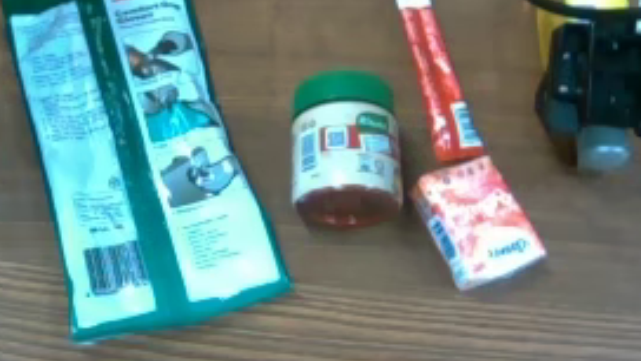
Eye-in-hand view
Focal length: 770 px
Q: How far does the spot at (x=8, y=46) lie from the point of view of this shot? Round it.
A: 53 cm
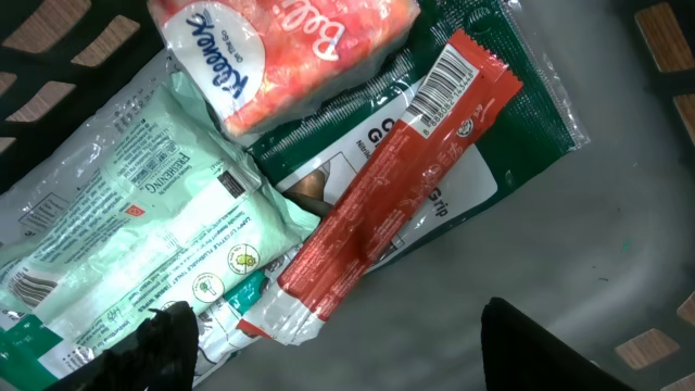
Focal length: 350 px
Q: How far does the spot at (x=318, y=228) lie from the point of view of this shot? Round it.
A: 15 cm
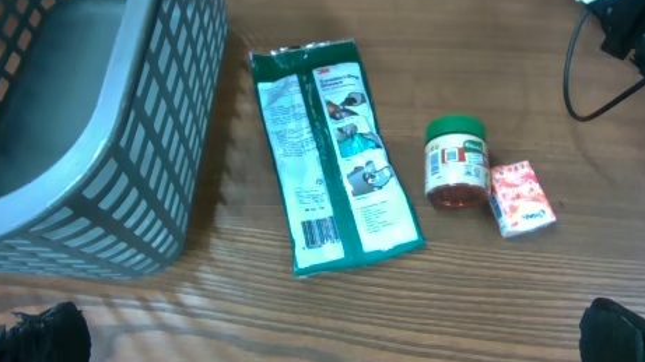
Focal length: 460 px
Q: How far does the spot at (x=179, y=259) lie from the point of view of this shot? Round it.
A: 48 cm
